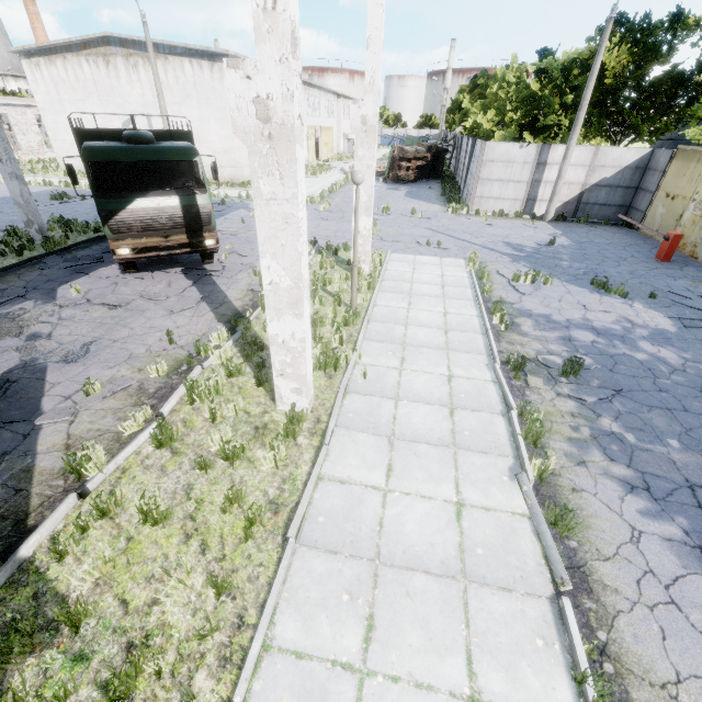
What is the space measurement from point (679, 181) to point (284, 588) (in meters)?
22.5

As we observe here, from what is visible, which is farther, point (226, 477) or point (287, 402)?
point (287, 402)

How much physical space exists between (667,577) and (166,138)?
15.4m

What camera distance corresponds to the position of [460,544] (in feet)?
14.3

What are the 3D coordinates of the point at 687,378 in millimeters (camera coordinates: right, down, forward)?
(7142, 594, 7457)

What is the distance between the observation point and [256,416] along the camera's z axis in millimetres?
6141

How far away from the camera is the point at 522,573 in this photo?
4094mm

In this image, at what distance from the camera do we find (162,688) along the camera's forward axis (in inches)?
125

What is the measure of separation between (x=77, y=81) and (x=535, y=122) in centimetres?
3168

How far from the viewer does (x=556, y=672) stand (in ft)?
11.0

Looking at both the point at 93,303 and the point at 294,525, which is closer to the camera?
the point at 294,525

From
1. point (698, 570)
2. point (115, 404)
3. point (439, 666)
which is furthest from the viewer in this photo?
point (115, 404)

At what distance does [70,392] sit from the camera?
6.53 m

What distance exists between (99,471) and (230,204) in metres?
20.0

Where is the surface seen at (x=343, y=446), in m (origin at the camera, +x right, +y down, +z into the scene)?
(-0.11, 1.51, 5.53)

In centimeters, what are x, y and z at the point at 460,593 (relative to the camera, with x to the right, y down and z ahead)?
(121, 269, 389)

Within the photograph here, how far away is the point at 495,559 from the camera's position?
4.21 m

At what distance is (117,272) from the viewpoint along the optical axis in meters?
11.5

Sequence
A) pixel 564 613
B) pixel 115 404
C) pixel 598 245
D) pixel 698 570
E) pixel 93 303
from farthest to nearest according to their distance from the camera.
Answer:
pixel 598 245 → pixel 93 303 → pixel 115 404 → pixel 698 570 → pixel 564 613

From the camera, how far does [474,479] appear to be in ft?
16.9

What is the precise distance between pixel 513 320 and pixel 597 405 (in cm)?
339

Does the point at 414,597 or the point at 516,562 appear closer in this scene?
the point at 414,597

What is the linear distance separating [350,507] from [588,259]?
14.8m
